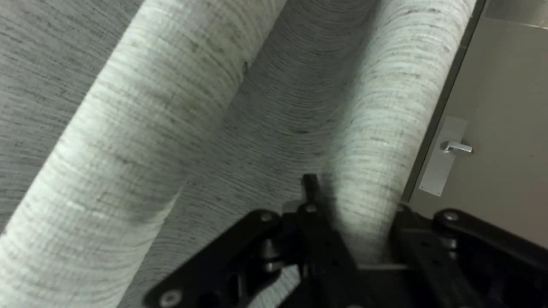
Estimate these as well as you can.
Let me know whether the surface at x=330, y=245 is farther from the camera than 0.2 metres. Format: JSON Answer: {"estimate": false}
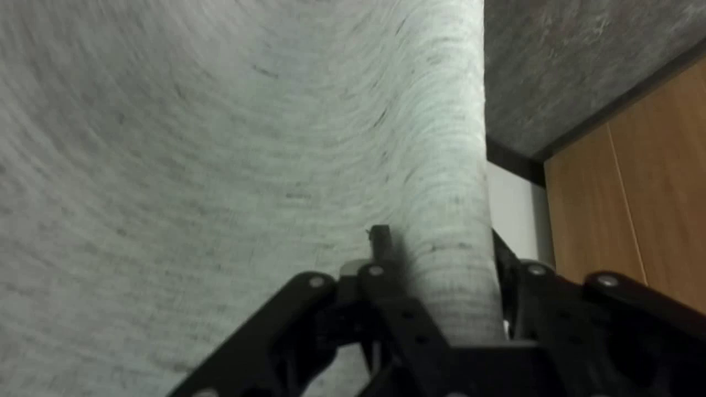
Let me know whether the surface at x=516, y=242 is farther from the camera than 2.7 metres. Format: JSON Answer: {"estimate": false}
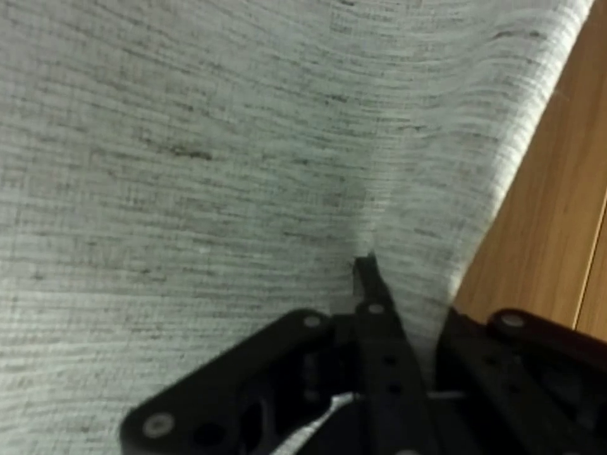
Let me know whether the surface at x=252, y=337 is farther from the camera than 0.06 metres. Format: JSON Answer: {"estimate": true}
